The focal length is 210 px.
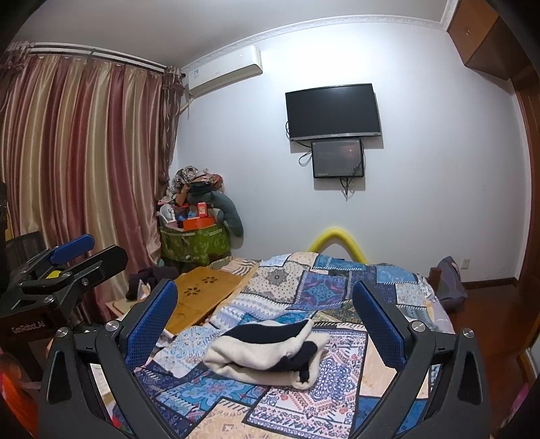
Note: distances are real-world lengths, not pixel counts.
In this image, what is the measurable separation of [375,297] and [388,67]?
1954 millimetres

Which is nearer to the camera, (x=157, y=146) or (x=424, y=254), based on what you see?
(x=424, y=254)

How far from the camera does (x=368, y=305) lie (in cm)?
9.0

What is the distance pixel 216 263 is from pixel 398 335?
1.325 m

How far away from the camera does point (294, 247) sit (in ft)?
5.971

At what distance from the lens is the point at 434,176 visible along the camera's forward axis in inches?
46.98

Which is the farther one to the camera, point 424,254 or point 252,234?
point 252,234

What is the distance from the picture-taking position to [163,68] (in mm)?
1732

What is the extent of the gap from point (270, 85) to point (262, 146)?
1.980 feet

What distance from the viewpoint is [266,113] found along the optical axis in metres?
1.686

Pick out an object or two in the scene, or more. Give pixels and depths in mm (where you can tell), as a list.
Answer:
- patchwork bedspread (304, 287): 817 mm
- wooden lap table (199, 294): 871 mm
- striped curtain (84, 162)
- folded cream-and-black garment (267, 355): 326 mm

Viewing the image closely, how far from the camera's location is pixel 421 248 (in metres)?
1.347

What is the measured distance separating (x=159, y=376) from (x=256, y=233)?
1.626m

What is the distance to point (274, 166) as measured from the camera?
175.9 cm

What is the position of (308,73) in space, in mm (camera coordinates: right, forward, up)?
(383, 1438, 1300)

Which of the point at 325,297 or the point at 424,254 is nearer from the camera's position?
the point at 325,297

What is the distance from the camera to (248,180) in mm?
1887

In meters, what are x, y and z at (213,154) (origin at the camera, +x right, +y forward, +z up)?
(-0.513, 2.000, 0.702)
